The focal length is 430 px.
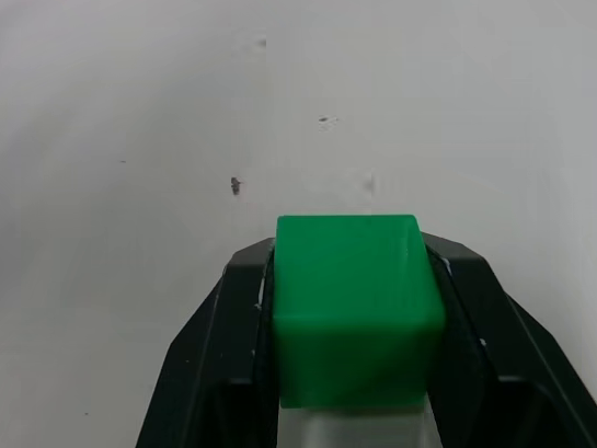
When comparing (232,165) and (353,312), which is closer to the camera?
(353,312)

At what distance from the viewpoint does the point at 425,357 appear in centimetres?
7.2

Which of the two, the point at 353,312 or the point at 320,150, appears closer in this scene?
the point at 353,312

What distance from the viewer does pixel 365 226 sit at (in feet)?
0.272

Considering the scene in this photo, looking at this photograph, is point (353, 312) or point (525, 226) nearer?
point (353, 312)

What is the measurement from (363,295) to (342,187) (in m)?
0.063

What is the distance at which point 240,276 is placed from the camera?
0.235 feet

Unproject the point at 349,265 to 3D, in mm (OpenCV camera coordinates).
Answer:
(9, 7, 77)

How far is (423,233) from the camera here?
8.7 centimetres

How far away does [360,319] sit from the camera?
0.068 metres

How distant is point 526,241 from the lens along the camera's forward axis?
4.34 inches

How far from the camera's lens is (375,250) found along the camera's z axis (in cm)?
7.9

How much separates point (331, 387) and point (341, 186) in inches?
2.62

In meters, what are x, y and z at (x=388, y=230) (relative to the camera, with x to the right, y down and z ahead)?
(0.017, 0.001, 0.082)

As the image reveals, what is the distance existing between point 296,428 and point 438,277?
0.136 feet

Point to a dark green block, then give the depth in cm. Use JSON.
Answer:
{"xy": [355, 296], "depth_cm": 7.1}

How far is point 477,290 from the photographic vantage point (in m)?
0.066

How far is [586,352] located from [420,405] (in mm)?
40
